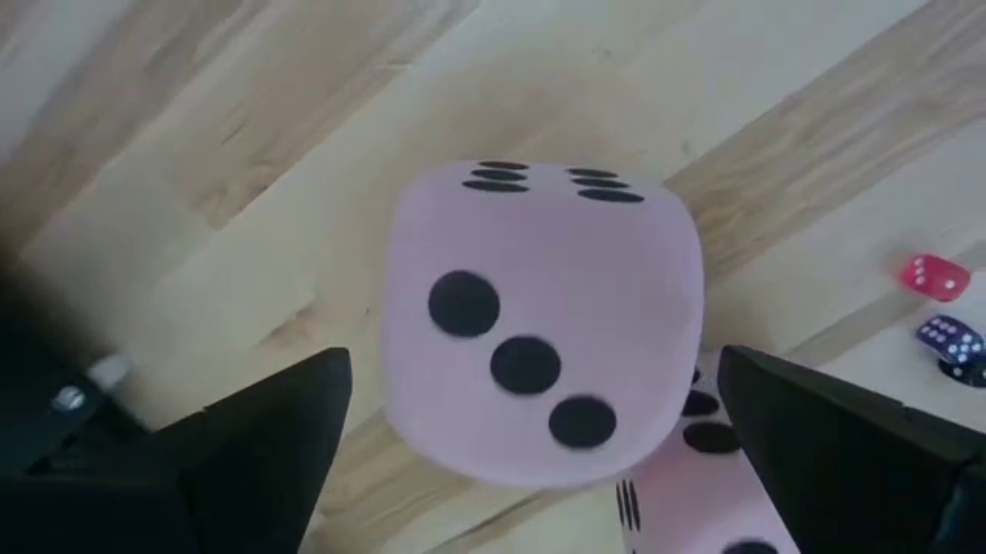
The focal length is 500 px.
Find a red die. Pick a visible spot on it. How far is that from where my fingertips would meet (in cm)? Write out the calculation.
Where the fingertips would meet: pixel (542, 368), depth ≈ 11.0 cm
Red die: pixel (932, 276), depth ≈ 18.1 cm
Forward = object depth - fingertip depth = 18.1 - 11.0 = 7.1 cm
Right of the fingertips ≈ 15.1 cm
Down from the fingertips ≈ -2.1 cm
Total distance = √(forward² + right² + down²) = √(7.1² + 15.1² + (-2.1)²) = 16.8 cm
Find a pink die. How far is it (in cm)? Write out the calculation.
Position in the image: (543, 297)
Edges: (384, 314), (698, 335)
Size in pixels = √((698 - 384)² + (335 - 314)²) = 315 px
True size ≈ 7.5 cm
Distance = focal length · true size / size in pixels = 500 · 7.5 / 315 = 11.9 cm
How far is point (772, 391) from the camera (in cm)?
9.0
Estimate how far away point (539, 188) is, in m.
0.121
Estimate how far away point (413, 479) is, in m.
0.234
